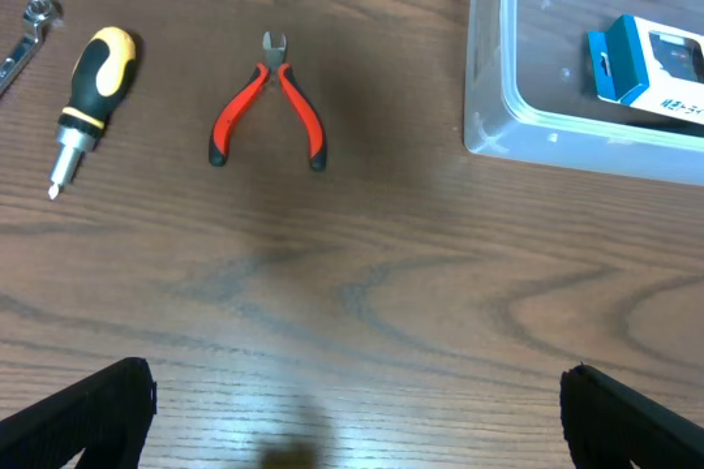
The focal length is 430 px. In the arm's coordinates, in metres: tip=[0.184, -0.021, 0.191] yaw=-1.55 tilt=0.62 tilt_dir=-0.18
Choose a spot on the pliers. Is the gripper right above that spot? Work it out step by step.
Pliers: pixel (274, 65)
Where the gripper would land: (317, 327)
Offset right in the image ~ -0.037 m
Offset up in the image ~ 0.191 m
Image right, in the arm's axes = (cos(yaw), sin(yaw)) = (cos(-1.55), sin(-1.55)) = (0.021, -1.000)
Image up, in the arm's axes = (-sin(yaw), cos(yaw)) = (1.000, 0.021)
Move = offset right * image right + offset up * image up = -0.037 * (0.021, -1.000) + 0.191 * (1.000, 0.021) = (0.190, 0.041) m
New position = tip + move = (0.184, -0.021) + (0.190, 0.041) = (0.374, 0.020) m
Length of the move = sqrt(0.190**2 + 0.041**2) = 0.194 m
Lined up (within 0.02 m)? 0.194 >= 0.02, so no
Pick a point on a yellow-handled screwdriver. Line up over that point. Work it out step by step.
Yellow-handled screwdriver: pixel (106, 65)
Where the gripper would land: (317, 327)
Offset right in the image ~ -0.143 m
Offset up in the image ~ 0.167 m
Image right, in the arm's axes = (cos(yaw), sin(yaw)) = (cos(-1.55), sin(-1.55)) = (0.021, -1.000)
Image up, in the arm's axes = (-sin(yaw), cos(yaw)) = (1.000, 0.021)
Move = offset right * image right + offset up * image up = -0.143 * (0.021, -1.000) + 0.167 * (1.000, 0.021) = (0.164, 0.147) m
New position = tip + move = (0.184, -0.021) + (0.164, 0.147) = (0.348, 0.126) m
Length of the move = sqrt(0.164**2 + 0.147**2) = 0.220 m
Already lined up (within 0.02 m)? 0.220 >= 0.02, so no
